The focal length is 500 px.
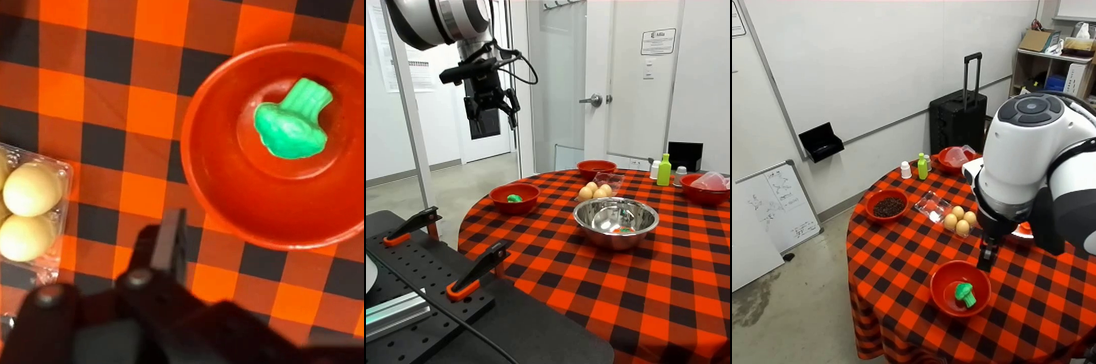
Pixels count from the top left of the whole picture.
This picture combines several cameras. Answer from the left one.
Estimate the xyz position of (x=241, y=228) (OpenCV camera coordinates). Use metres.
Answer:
(0.047, 0.037, 0.391)

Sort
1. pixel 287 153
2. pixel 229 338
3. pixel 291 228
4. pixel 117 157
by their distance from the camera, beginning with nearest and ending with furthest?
pixel 229 338 → pixel 287 153 → pixel 291 228 → pixel 117 157

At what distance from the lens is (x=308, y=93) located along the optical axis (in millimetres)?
359

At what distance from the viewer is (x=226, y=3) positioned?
0.374 m

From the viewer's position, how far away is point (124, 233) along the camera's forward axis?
48.9 centimetres

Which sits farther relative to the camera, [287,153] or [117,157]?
[117,157]

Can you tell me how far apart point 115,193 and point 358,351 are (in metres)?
0.390

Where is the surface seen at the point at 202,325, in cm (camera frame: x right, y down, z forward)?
(0.4, 2.7, 9.3)

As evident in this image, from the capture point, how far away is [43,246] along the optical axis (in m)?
0.457

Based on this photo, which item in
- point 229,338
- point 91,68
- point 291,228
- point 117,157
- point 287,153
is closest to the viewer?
point 229,338

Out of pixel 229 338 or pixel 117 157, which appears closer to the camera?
pixel 229 338

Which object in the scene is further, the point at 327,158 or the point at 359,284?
the point at 359,284

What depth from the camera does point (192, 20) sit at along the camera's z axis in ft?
1.266

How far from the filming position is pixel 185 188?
45.2 centimetres

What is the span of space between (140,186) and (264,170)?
0.118 metres

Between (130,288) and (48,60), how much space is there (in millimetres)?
357

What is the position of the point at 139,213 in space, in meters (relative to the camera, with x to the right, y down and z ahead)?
(-0.040, 0.030, 0.475)

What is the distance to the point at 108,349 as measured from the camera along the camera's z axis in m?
0.116

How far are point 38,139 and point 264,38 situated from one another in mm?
226

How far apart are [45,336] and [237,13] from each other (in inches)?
12.84

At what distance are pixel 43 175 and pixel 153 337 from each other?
347mm

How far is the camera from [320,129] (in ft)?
1.175

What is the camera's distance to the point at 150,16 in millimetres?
393
